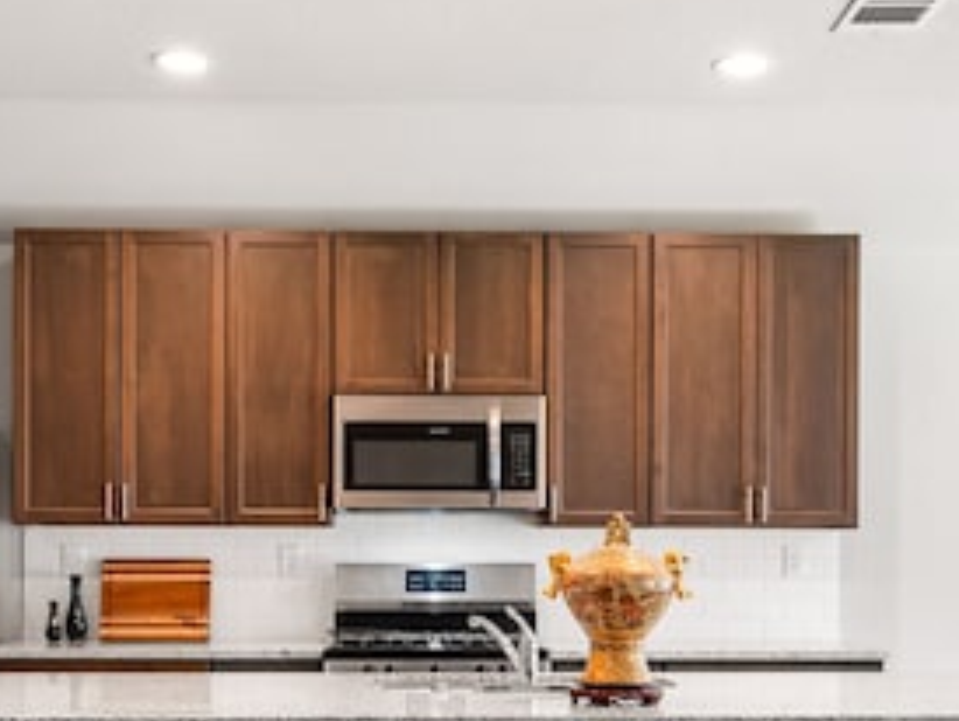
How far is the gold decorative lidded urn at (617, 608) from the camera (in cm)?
288.7
